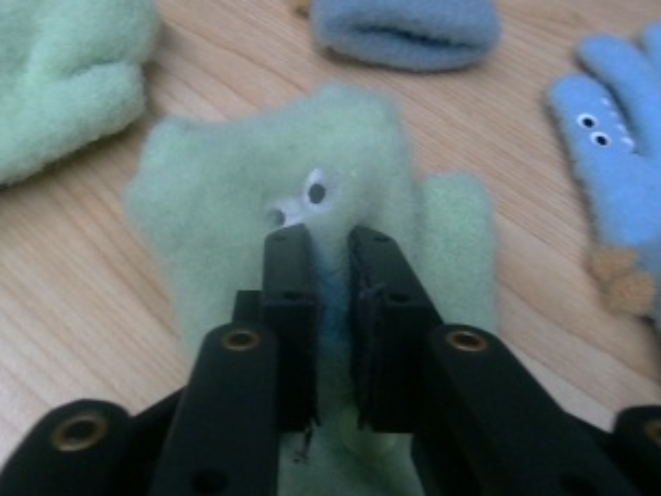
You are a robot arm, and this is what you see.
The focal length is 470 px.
Is the separation between pixel (x=607, y=118) and the camera under 20 centimeters?
=> yes
Depth of pixel (x=605, y=37) minus depth of pixel (x=94, y=299)?
=> 5.8 centimeters
Tell me the distance from the viewpoint to pixel (x=651, y=191).
=> 13.5 centimeters
If you measured straight from pixel (x=317, y=29) to pixel (x=94, y=299) with a ruler, what would you get?
=> 10.4 centimeters
